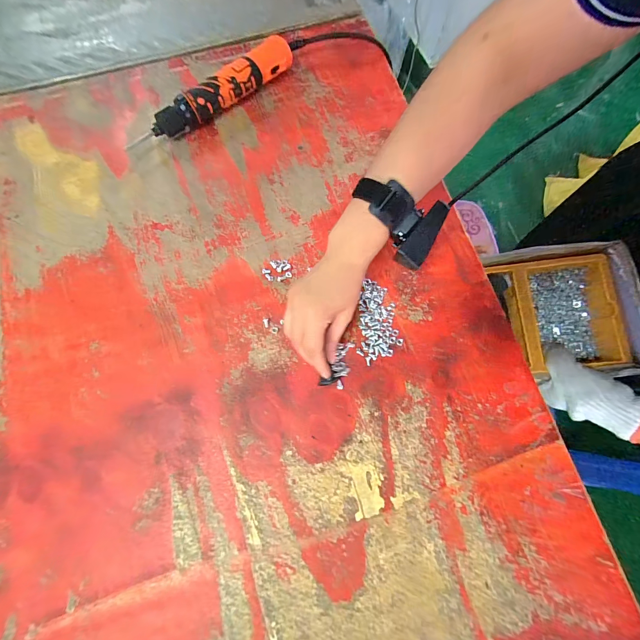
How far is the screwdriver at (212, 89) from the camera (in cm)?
42.5
